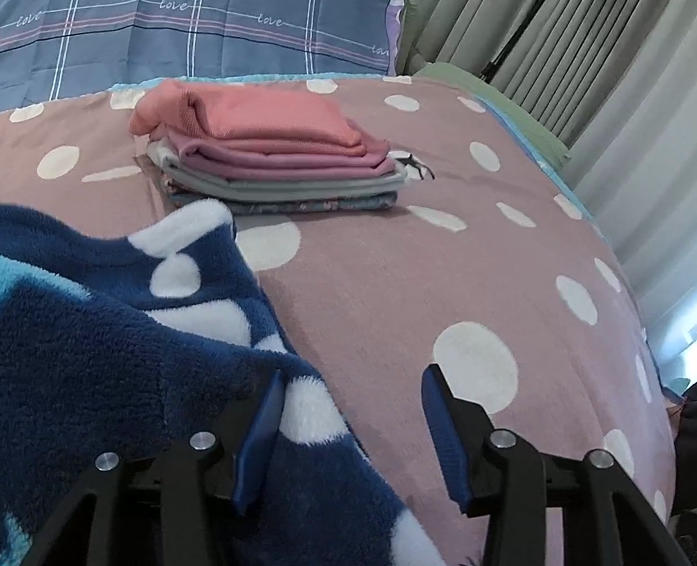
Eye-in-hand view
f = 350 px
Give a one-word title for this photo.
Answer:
Bedroom
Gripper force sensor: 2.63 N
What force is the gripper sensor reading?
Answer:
2.63 N
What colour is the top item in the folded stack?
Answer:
The top item in the folded stack is coral pink.
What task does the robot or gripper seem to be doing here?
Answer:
Handling or folding fabric
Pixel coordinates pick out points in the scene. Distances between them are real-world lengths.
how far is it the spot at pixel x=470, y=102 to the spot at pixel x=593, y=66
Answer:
49.3 cm
